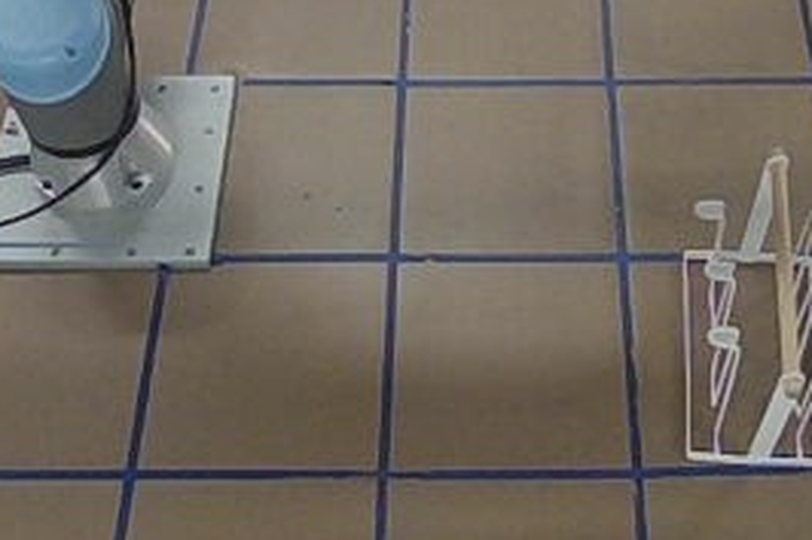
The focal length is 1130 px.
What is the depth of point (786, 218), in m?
0.991
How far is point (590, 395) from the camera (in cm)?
109.8
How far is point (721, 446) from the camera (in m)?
1.064
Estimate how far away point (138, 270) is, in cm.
117.8
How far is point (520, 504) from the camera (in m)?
1.048
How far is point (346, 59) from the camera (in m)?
1.314
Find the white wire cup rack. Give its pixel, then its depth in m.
(758, 361), 1.109 m
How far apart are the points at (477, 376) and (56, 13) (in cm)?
51.7
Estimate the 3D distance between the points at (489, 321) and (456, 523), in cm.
21.4
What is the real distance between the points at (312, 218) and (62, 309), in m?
0.271
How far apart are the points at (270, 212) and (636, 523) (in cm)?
51.3
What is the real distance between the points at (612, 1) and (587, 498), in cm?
63.0
